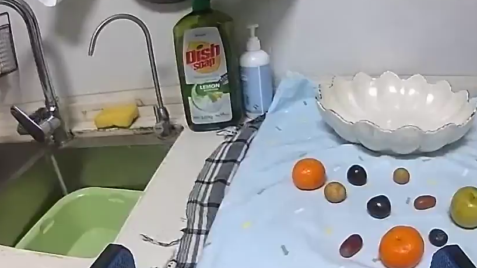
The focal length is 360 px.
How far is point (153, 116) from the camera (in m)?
0.766
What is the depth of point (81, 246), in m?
0.671
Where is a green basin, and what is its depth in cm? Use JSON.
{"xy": [87, 218], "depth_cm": 71.5}
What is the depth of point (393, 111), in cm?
67.7
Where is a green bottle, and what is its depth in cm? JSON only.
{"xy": [207, 63], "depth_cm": 61.6}
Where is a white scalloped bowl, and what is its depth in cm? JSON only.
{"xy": [389, 113], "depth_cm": 67.4}
